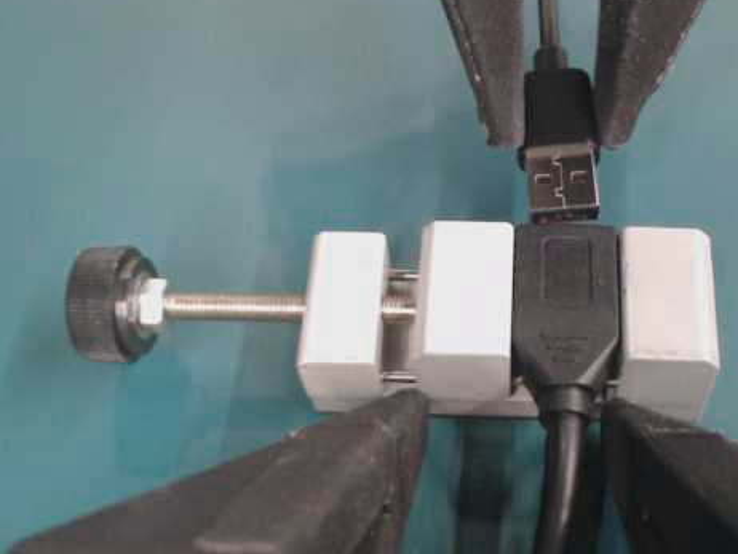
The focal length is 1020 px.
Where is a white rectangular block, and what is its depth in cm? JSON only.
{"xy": [663, 318], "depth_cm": 14.7}
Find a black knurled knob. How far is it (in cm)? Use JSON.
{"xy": [112, 304], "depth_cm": 15.1}
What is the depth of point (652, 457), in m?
0.123
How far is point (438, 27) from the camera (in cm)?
21.0
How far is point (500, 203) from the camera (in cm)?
18.9
